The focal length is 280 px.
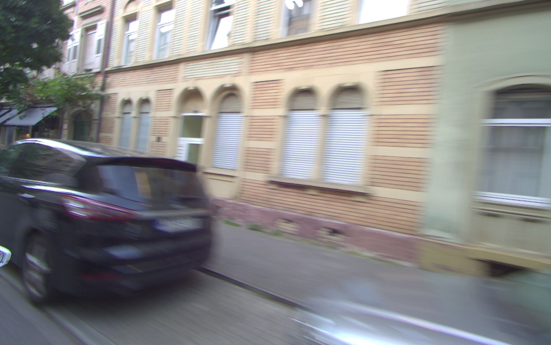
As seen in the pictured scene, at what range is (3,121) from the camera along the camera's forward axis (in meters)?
15.1

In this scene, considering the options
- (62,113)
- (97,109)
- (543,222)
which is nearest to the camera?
(543,222)

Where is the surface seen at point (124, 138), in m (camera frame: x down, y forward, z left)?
(-1.52, 10.83, 5.83)

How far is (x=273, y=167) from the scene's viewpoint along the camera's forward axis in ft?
23.4

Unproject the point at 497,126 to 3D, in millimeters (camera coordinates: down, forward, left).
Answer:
(-913, 5032, -3928)

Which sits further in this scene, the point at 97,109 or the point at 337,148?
the point at 97,109

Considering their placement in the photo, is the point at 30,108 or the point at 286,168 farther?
the point at 30,108

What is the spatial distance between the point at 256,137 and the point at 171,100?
12.3 ft

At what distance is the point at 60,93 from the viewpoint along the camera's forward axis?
10.4 m

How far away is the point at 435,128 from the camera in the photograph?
5.32 metres

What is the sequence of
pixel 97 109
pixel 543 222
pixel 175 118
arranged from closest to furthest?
pixel 543 222 < pixel 175 118 < pixel 97 109

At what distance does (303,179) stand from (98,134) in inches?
364

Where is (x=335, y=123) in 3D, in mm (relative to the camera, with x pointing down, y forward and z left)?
(-1267, 6533, -1345)

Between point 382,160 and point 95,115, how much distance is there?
1134 centimetres

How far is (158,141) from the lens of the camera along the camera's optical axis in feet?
31.1

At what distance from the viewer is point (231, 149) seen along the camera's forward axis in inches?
322

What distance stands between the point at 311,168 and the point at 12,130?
19.0 meters

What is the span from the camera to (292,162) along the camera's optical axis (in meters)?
7.05

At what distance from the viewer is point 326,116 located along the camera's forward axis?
21.4 ft

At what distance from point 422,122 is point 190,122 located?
7.27 m

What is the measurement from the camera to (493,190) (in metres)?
5.26

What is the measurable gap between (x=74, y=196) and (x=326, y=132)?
5116 millimetres

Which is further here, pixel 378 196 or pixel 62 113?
pixel 62 113
